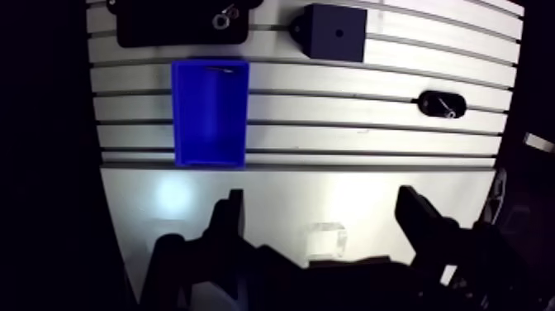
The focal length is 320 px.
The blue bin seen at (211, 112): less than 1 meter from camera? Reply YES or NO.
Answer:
YES
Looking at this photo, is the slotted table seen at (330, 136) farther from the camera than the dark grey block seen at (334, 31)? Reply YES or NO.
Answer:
YES
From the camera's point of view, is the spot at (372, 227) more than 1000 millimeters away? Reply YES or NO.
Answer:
NO
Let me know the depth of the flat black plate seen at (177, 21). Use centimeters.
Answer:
About 42.5 centimeters from the camera.
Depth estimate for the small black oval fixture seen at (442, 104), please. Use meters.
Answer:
Around 0.474 meters.
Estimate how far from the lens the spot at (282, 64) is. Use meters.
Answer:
Close to 0.469 meters.
